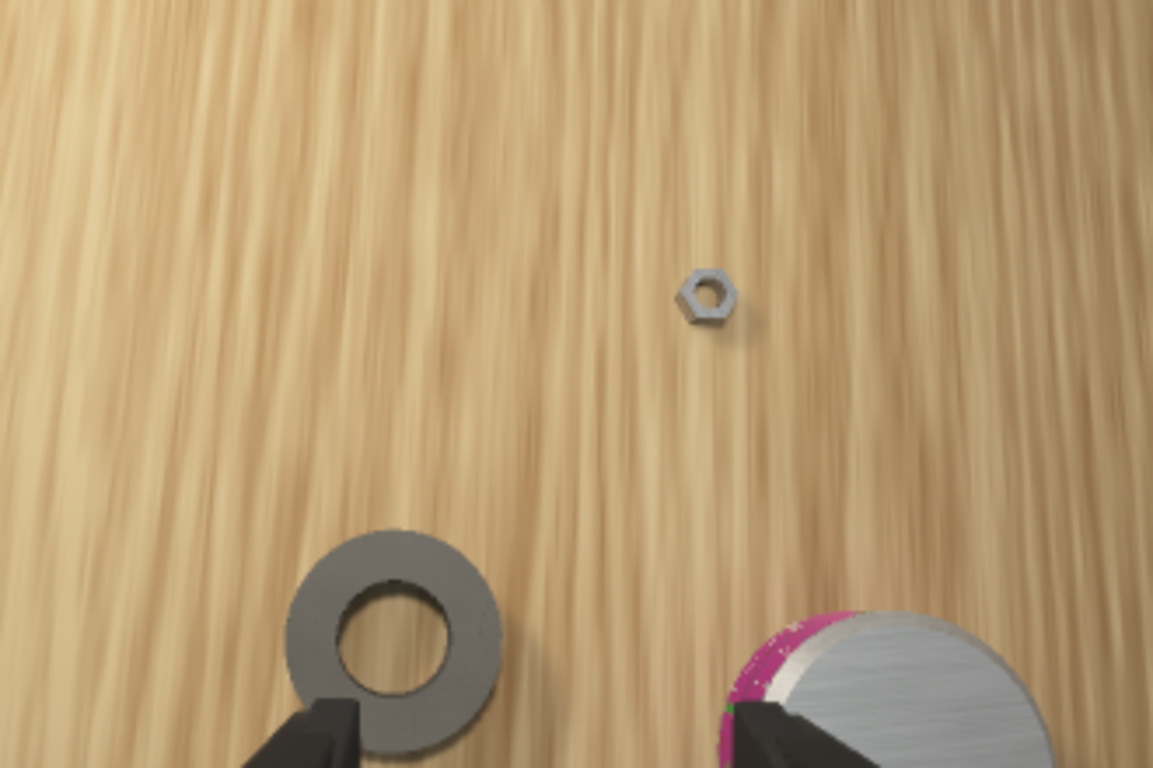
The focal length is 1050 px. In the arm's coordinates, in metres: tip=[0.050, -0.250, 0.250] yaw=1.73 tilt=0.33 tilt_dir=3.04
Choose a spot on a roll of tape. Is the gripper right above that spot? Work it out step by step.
Roll of tape: pixel (466, 637)
Going straight down, the gripper lands at: (450, 671)
Gap right in the picture ≈ 0.004 m
Gap up in the picture ≈ 0.010 m
Picture right, in the arm's axes = (cos(yaw), sin(yaw)) = (cos(1.73), sin(1.73)) = (-0.159, 0.987)
Picture up, in the arm's axes = (-sin(yaw), cos(yaw)) = (-0.987, -0.159)
Move = gap right × picture right + gap up × picture up = 0.004 × (-0.159, 0.987) + 0.010 × (-0.987, -0.159) = (-0.011, 0.002) m
New position = tip + move = (0.050, -0.250) + (-0.011, 0.002) = (0.039, -0.248) m
Distance to move = √((-0.011)² + 0.002²) = 0.011 m
Lined up (within 0.02 m)? 0.011 < 0.02, so yes
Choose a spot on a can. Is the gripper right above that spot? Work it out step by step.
Can: pixel (910, 720)
Going straight down, the gripper lands at: (450, 671)
Gap right in the picture ≈ 0.121 m
Gap up in the picture ≈ -0.012 m
Picture right, in the arm's axes = (cos(yaw), sin(yaw)) = (cos(1.73), sin(1.73)) = (-0.159, 0.987)
Picture up, in the arm's axes = (-sin(yaw), cos(yaw)) = (-0.987, -0.159)
Move = gap right × picture right + gap up × picture up = 0.121 × (-0.159, 0.987) + (-0.012) × (-0.987, -0.159) = (-0.007, 0.121) m
New position = tip + move = (0.050, -0.250) + (-0.007, 0.121) = (0.043, -0.129) m
Distance to move = √((-0.007)² + 0.121²) = 0.121 m
Lined up (within 0.02 m)? 0.121 ≥ 0.02, so no
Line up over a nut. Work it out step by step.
Nut: pixel (718, 288)
Going straight down, the gripper lands at: (450, 671)
Gap right in the picture ≈ 0.086 m
Gap up in the picture ≈ 0.118 m
Picture right, in the arm's axes = (cos(yaw), sin(yaw)) = (cos(1.73), sin(1.73)) = (-0.159, 0.987)
Picture up, in the arm's axes = (-sin(yaw), cos(yaw)) = (-0.987, -0.159)
Move = gap right × picture right + gap up × picture up = 0.086 × (-0.159, 0.987) + 0.118 × (-0.987, -0.159) = (-0.130, 0.066) m
New position = tip + move = (0.050, -0.250) + (-0.130, 0.066) = (-0.080, -0.184) m
Distance to move = √((-0.130)² + 0.066²) = 0.146 m
Lined up before the move (within 0.02 m)? 0.146 ≥ 0.02, so no
